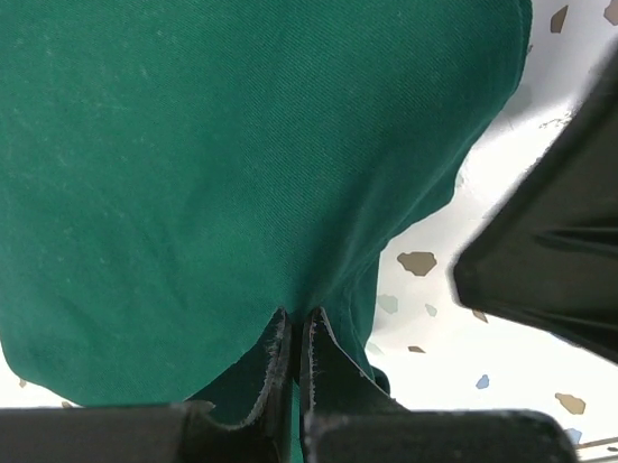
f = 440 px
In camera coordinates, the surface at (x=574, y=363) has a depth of 224 mm.
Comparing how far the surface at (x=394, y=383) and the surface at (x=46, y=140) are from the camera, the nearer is the surface at (x=46, y=140).
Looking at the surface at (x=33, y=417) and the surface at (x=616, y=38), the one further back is the surface at (x=616, y=38).
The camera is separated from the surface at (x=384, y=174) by 135 mm.
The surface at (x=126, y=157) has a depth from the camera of 188 mm.
